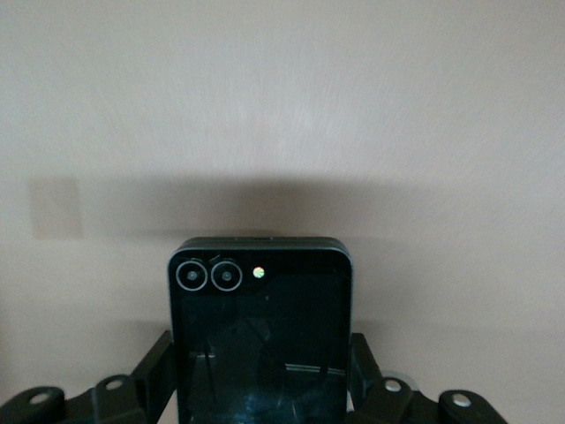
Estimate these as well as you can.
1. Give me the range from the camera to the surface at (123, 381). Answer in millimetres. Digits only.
113
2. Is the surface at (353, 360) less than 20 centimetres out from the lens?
yep
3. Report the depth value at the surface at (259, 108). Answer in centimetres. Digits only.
15.3
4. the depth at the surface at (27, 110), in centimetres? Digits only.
15.1
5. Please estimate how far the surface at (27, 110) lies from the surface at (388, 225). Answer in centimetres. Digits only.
17.2
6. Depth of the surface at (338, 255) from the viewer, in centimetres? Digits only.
12.9
